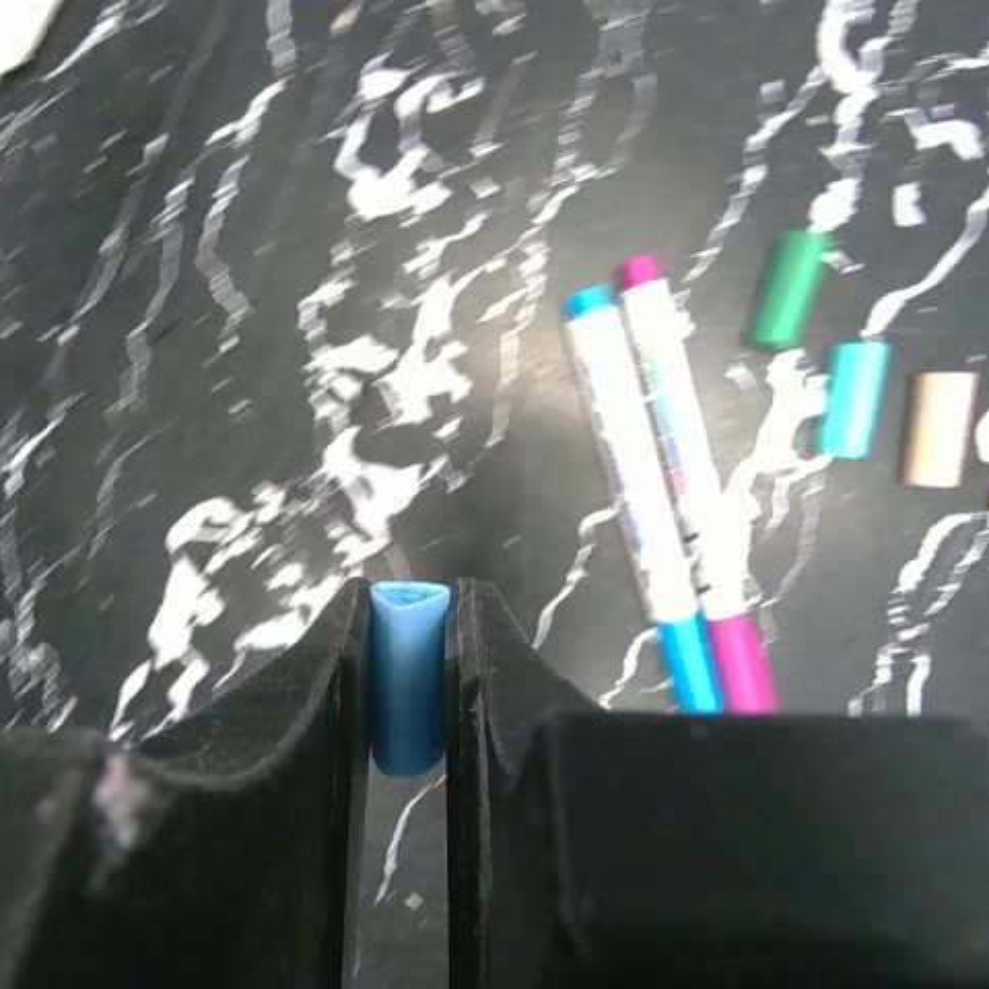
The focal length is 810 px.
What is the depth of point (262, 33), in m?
0.222
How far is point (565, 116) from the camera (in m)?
0.219
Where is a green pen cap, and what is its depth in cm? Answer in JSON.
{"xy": [796, 268], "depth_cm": 21.0}
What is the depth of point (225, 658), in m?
0.239
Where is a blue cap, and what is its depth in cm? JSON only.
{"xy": [860, 365], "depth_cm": 21.2}
